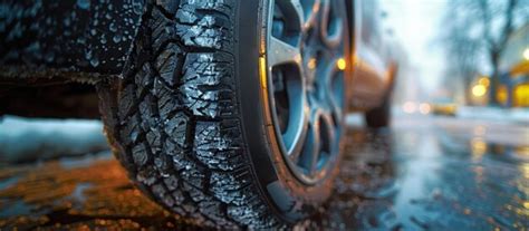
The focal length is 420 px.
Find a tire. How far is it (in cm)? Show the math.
Position in the image: (380, 115)
Endpoints: (369, 126), (390, 97)
Size in pixels = √((390 − 369)² + (126 − 97)²) = 36 px
Real size ≈ 35.0 cm
Distance = focal length × real size ÷ size in pixels = 420 × 35.0 ÷ 36 = 408.3 cm
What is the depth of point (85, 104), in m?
1.587
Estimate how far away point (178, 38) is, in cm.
84.3
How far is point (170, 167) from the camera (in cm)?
89.5
